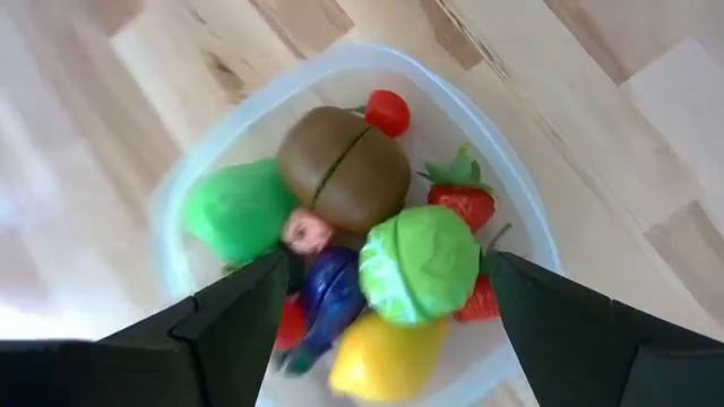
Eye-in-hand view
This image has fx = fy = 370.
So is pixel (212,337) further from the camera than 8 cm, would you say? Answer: Nope
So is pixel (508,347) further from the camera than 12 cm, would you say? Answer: Yep
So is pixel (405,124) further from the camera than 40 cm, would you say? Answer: Nope
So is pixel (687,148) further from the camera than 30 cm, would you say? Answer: Nope
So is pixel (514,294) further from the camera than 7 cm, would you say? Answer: Yep
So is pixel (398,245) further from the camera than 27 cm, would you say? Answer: Nope
